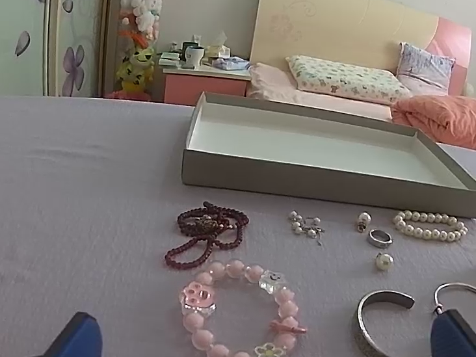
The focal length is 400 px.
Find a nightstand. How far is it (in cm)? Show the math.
Pixel: (180, 85)
Opposite edges: (156, 86), (248, 84)
Size in the image = sqrt((248 - 156)**2 + (86 - 84)**2) = 92 px
Actual size ~ 50.0 cm
Distance = focal length * actual size / size in the image = 400 * 50.0 / 92 = 217.4 cm
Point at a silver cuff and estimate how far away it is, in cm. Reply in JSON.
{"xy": [440, 287], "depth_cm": 29.0}
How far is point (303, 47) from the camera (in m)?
2.269
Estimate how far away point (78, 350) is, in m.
0.090
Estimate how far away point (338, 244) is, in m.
0.328
